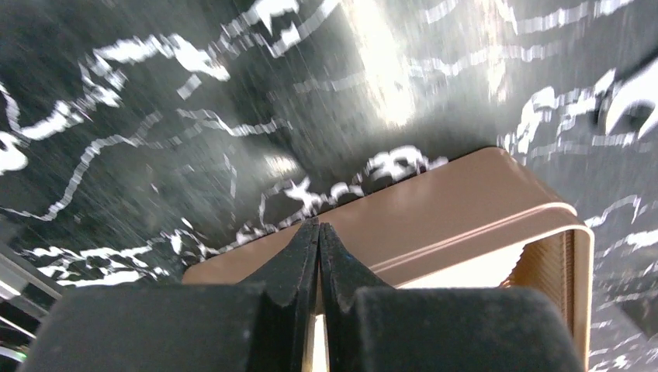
camera-nearest of the spot at <75, 253> and the spot at <61, 180>:
spot at <61, 180>
distance from camera to the spot at <299, 203> (inches):
7
depth at the spot at <23, 111> (inches):
5
est. distance the spot at <75, 253> to the spot at <299, 203> (inches):
5
the spot at <18, 260> distance to camera (inches):
7
